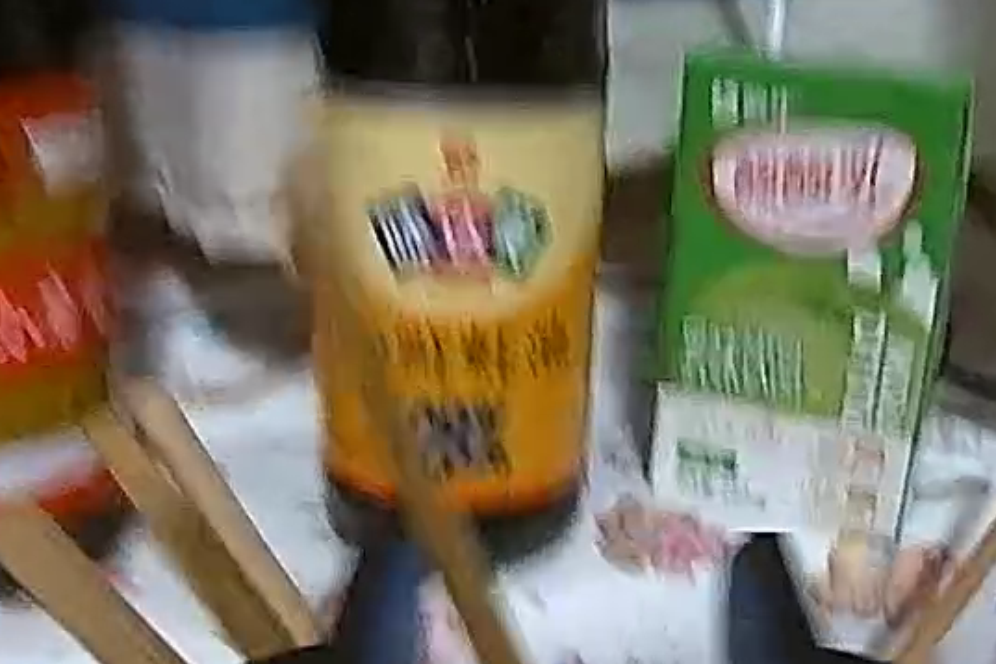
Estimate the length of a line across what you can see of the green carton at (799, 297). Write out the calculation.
Actual size ≈ 6.4 cm
Endpoints: (665, 283), (945, 313)
Size in pixels = sqrt((945 - 665)^2 + (313 - 283)^2) = 282 px
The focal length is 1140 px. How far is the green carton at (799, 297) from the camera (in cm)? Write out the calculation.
Distance = focal length * actual size / size in pixels = 1140 * 6.4 / 282 = 25.9 cm
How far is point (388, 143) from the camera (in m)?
0.207
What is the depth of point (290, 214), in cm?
24.1
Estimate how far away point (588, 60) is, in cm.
21.8
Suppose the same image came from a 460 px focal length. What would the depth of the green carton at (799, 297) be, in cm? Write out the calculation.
Distance = focal length * actual size / size in pixels = 460 * 6.4 / 282 = 10.4 cm
